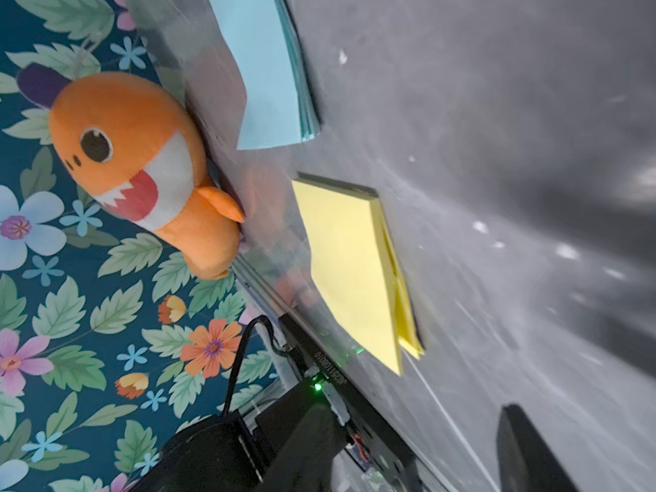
- Give me the range from the camera to point 44,184.
- around 50.1cm
- How far is point 590,362 from point 44,184?
- around 56.0cm
- From the camera's point of view, which is nearer: point 486,15 or point 385,217?
- point 486,15
- distance from camera to point 628,406?
- around 9.3cm
- Determine whether point 590,362 or point 383,426 is closer to the camera.
- point 590,362
